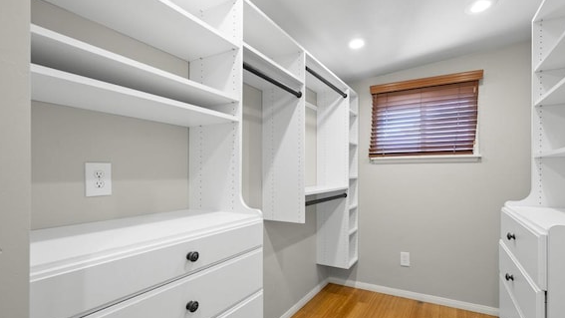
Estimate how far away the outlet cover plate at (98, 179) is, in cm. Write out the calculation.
Opposite edges: (98, 162), (98, 196)
Real size ≈ 13.2 cm
Size in the image = 196 - 162 = 34 px
Focal length ≈ 270 px
Depth = focal length * real size / size in the image = 270 * 13.2 / 34 = 104.8 cm
